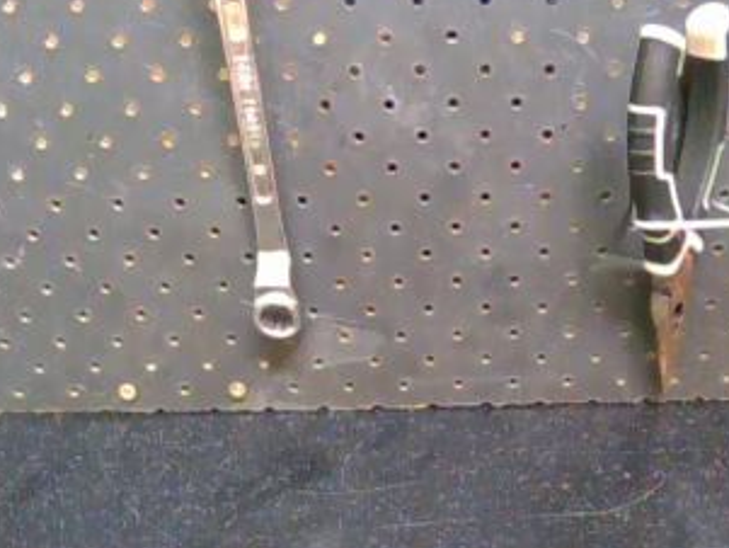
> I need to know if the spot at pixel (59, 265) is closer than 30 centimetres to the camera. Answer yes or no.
no
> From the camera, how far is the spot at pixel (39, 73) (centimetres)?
About 33.5 centimetres.
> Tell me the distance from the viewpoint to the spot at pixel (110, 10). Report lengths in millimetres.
Maybe 323 millimetres.
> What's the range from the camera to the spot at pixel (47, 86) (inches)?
I'd estimate 13.2 inches.
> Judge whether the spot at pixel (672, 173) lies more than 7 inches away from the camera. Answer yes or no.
yes
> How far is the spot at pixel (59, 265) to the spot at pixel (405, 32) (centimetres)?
Approximately 18.3 centimetres.
